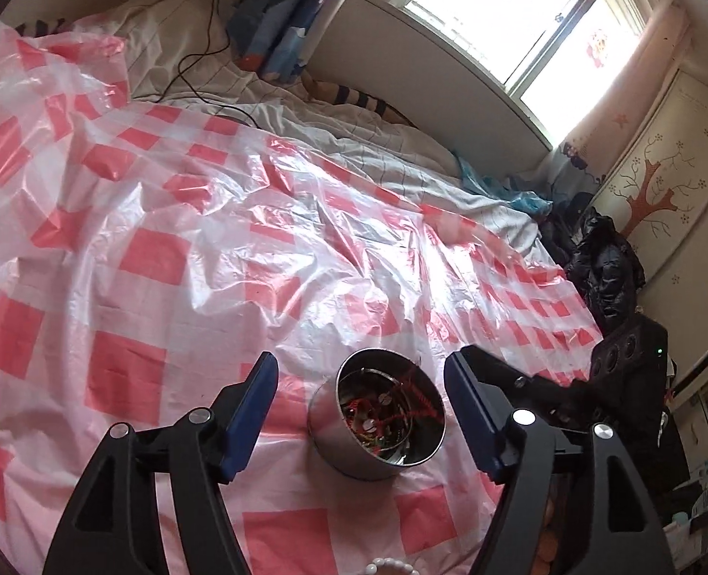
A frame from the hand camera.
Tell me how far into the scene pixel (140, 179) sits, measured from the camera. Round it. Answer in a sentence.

The distance between the lens and pixel (140, 179) is 23 centimeters.

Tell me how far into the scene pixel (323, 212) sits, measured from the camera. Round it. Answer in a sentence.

The distance between the lens and pixel (323, 212) is 42 centimeters.

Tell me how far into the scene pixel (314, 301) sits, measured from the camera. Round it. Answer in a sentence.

The distance between the lens and pixel (314, 301) is 29 centimeters.

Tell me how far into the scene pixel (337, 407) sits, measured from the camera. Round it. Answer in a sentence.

The distance between the lens and pixel (337, 407) is 18 centimeters.

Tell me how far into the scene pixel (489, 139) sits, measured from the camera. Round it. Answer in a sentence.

The distance between the lens and pixel (489, 139) is 106 centimeters.

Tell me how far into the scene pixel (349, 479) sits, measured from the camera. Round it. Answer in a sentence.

The distance between the lens and pixel (349, 479) is 19 centimeters.

